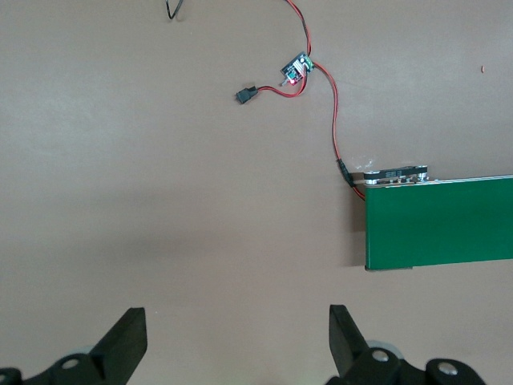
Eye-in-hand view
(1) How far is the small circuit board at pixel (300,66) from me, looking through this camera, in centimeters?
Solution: 54.2 cm.
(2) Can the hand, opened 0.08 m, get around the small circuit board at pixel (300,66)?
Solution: Yes.
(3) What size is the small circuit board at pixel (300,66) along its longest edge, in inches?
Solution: 2.3 in.
